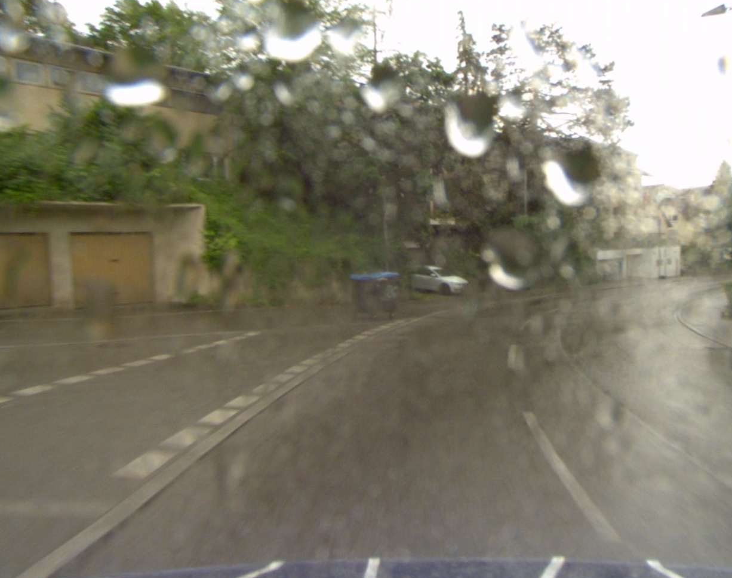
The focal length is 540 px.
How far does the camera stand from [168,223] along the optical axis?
17562 mm

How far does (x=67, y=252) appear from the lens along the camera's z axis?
51.6 feet

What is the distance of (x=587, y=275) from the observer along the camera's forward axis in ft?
144

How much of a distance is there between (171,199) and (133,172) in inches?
59.3

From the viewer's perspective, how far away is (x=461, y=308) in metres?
20.0

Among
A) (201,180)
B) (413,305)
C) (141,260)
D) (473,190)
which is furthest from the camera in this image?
(473,190)

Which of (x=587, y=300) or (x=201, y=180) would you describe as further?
(x=201, y=180)

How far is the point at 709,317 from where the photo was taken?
16.1m

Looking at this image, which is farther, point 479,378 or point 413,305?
point 413,305

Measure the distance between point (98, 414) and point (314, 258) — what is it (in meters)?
13.7

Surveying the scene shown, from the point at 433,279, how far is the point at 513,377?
2162 cm

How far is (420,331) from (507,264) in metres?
22.5

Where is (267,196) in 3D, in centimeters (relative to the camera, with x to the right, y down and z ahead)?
(-484, -453, 2687)

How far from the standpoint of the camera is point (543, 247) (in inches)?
1373

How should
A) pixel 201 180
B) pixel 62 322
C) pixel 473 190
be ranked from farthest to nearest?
pixel 473 190, pixel 201 180, pixel 62 322

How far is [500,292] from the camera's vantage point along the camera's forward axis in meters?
27.7

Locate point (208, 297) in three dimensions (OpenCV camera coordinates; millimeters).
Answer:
(-4994, 270, 17356)

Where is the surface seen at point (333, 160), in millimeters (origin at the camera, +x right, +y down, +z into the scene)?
(-1397, -5585, 23740)

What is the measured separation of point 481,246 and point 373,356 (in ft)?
86.5

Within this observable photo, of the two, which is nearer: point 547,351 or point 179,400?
point 179,400

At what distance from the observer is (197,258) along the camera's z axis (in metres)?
17.3

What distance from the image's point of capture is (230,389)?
7.59m

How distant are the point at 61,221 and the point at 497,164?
93.3 feet
